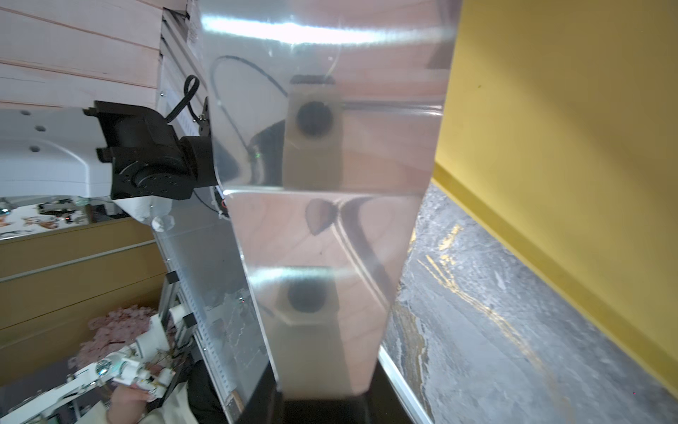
### Which one is farther, camera-wise: the surface at (90, 31) or the surface at (443, 314)? Reply in plain English.
Between the surface at (90, 31) and the surface at (443, 314), the object deeper in the scene is the surface at (90, 31).

### Which is nearest the camera out of the surface at (428, 278) and the surface at (524, 187)? Reply in plain English.
Looking at the surface at (428, 278) and the surface at (524, 187), what sits nearer the lens is the surface at (524, 187).

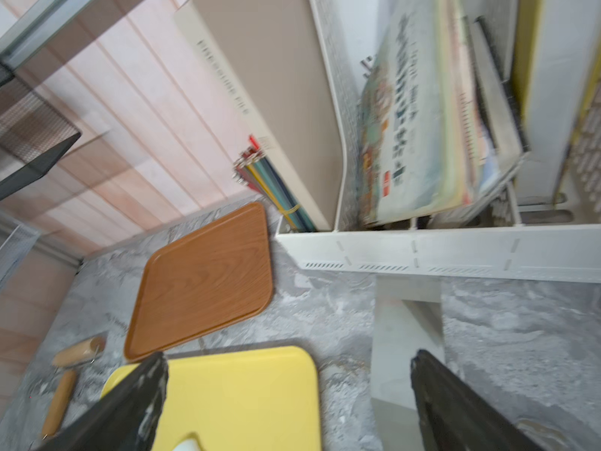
### Which one is farther, camera-wise: the surface at (126, 194) or the surface at (390, 357)? Reply in plain English.
Between the surface at (126, 194) and the surface at (390, 357), the object deeper in the scene is the surface at (126, 194).

### Which is nearest the camera out of the surface at (569, 197) and the surface at (89, 82)? Reply in plain English.
Looking at the surface at (569, 197) and the surface at (89, 82), what sits nearer the lens is the surface at (569, 197).

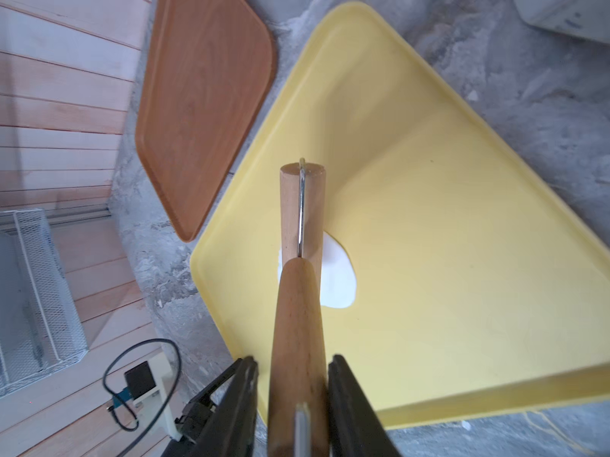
### Which one is farther, camera-wise: the surface at (123, 68) or the dough @ (336, 281)? Reply in plain English.
Between the surface at (123, 68) and the dough @ (336, 281), the object deeper in the scene is the surface at (123, 68).

### Which is nearest the camera out of the surface at (15, 349) and the surface at (380, 205)? Reply in plain English.
Looking at the surface at (15, 349) and the surface at (380, 205), what sits nearer the lens is the surface at (380, 205).

